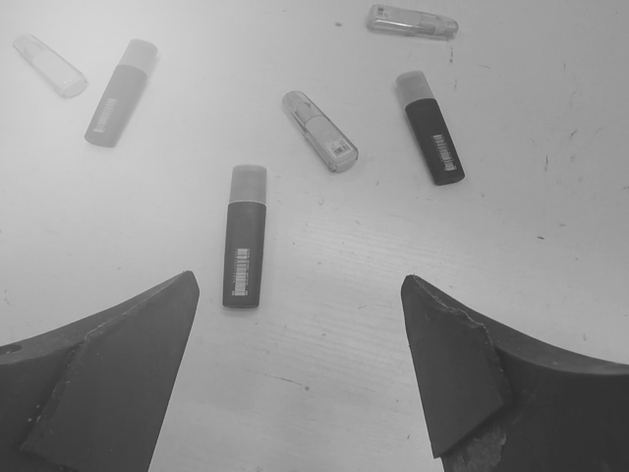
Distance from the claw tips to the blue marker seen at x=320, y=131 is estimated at 18.4 centimetres.
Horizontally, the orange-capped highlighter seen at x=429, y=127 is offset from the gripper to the right.
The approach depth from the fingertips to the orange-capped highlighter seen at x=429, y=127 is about 18.1 centimetres.
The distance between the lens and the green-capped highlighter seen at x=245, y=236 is 26.3 centimetres.
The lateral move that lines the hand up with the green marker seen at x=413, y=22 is 9.6 centimetres right.
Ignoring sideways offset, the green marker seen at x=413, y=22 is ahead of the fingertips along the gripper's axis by 30.4 centimetres.
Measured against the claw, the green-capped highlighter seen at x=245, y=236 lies left.
